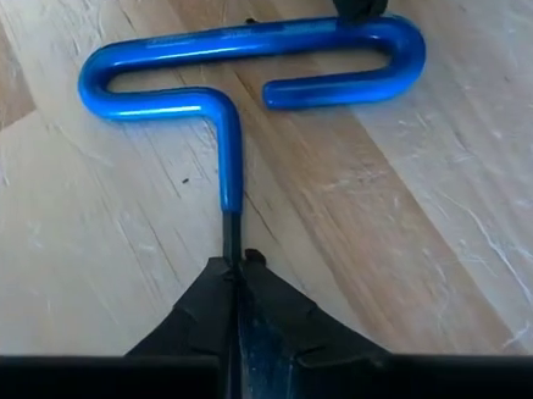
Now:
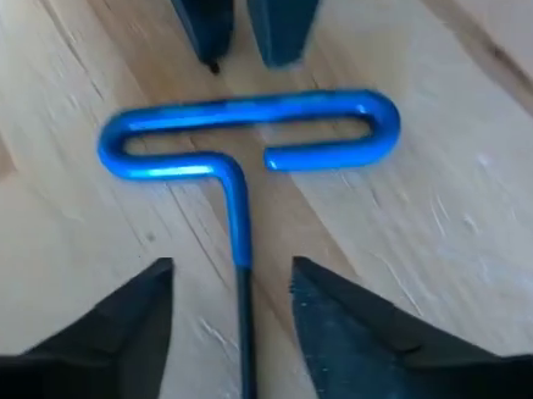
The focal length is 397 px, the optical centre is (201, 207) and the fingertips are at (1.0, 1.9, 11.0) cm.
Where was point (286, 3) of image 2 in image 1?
out of view
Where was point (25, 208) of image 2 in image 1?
[43, 147]
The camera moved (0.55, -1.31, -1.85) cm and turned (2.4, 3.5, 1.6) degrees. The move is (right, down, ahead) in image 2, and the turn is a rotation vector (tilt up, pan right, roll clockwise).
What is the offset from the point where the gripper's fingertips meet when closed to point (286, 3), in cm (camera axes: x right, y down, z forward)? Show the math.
In image 1: out of view, so can't triangulate
Estimated depth ≈ 10.5 cm
Right of the camera = (x − centre x) × depth ÷ focal length = (286 − 201) × 10.5 ÷ 397 = 2.2 cm
Down from the camera = (y − centre y) × depth ÷ focal length = (3 − 207) × 10.5 ÷ 397 = -5.4 cm
From the fingertips = (right, down, depth) − fingertips = (2.2, -5.4, 10.5) − (1.0, 1.9, 11.0) = (1.2, -7.3, -0.5) cm
If I closed now, would that point be between the fingertips? no
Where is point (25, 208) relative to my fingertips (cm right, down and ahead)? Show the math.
In image 1: (43, 147)
Lens distortion: small
Corrected for the turn = (43, 147) rotated by (-2.4, -3.5, -1.6) degrees = (14, 167)
Disparity in y = 167 − 208 = -41 px
Pixels from centre = 167 − 207 = -40 px
Depth = (focal length × move down − pixels from centre × move ahead) ÷ disparity = (397 × (-1.31) − (-40) × (-1.85)) ÷ (-41) = (-520.07 − 74) ÷ (-41) = -594.07 ÷ (-41) = 14.5 cm
Right of the camera = (x − centre x) × depth ÷ focal length = (25 − 201) × 14.5 ÷ 397 = -6.4 cm
Down from the camera = (y − centre y) × depth ÷ focal length = (208 − 207) × 14.5 ÷ 397 = 0.0 cm
From the fingertips = (right, down, depth) − fingertips = (-6.4, 0.0, 14.5) − (1.0, 1.9, 11.0) = (-7.4, -1.9, 3.5) cm
If I closed now, would that point be between the fingertips? no
